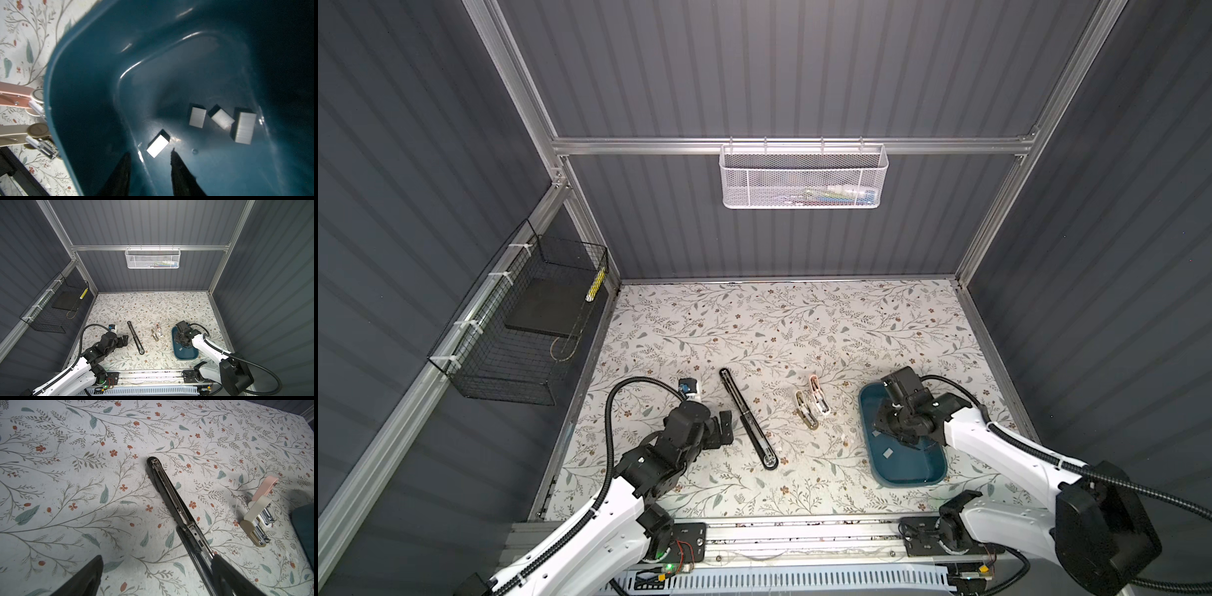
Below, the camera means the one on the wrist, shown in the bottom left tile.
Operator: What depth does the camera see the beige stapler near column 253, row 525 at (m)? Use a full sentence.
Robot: From the viewpoint of this photo, the beige stapler near column 253, row 525 is 0.220 m away.
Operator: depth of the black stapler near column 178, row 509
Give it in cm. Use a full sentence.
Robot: From the viewpoint of this photo, the black stapler near column 178, row 509 is 19.7 cm away.
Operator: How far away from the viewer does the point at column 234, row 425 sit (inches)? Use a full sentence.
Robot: The z-distance from the camera to the point at column 234, row 425 is 14.7 in.
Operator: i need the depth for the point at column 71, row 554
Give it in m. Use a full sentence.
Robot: The point at column 71, row 554 lies at roughly 0.162 m from the camera.
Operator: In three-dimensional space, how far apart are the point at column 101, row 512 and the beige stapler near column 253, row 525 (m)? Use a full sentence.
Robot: In the real scene, the point at column 101, row 512 and the beige stapler near column 253, row 525 are separated by 0.292 m, point to point.
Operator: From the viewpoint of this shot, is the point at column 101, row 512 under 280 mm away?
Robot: Yes
